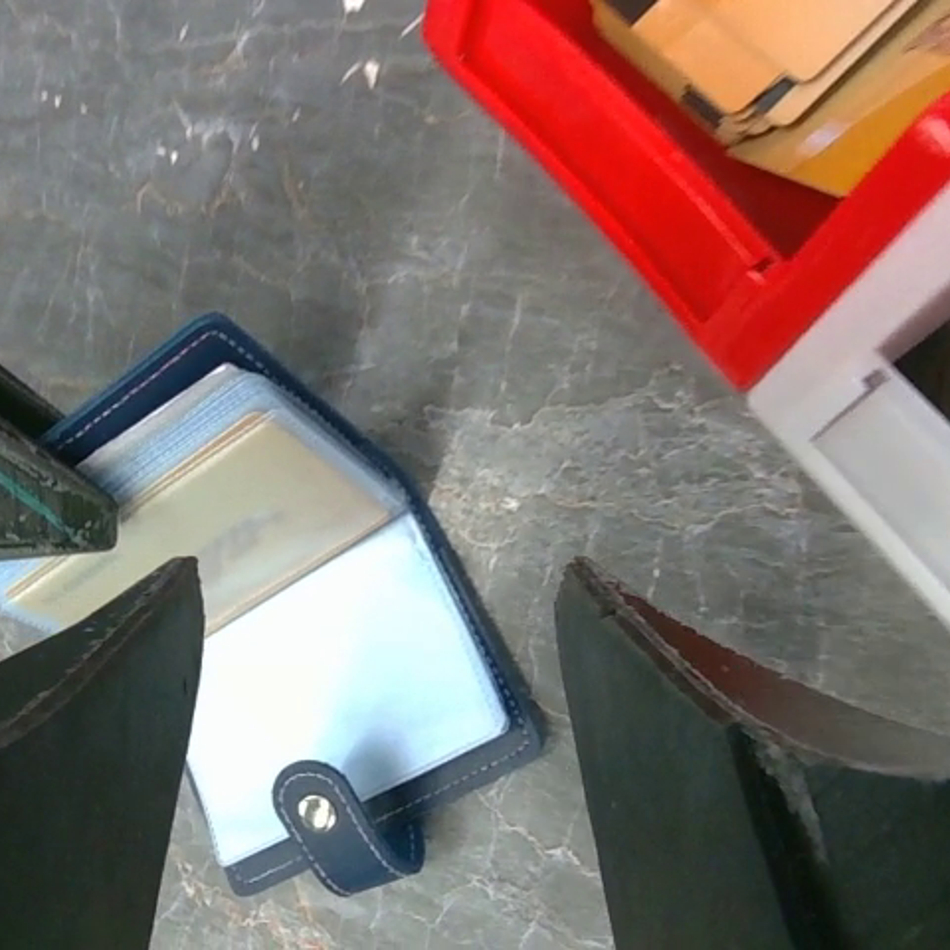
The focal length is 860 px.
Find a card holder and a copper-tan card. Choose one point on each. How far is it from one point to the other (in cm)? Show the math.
Card holder: pixel (365, 707), depth ≈ 22.6 cm
Copper-tan card: pixel (254, 509), depth ≈ 20.9 cm
Offset across the image ≈ 5.9 cm
Depth offset = 22.6 - 20.9 = 1.7 cm
Straight-line distance = sqrt(offset across the image^2 + depth offset^2) = sqrt(5.9^2 + 1.7^2) = 6.1 cm
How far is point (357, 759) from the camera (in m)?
0.225
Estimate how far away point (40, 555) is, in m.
0.191
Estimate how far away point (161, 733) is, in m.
0.119
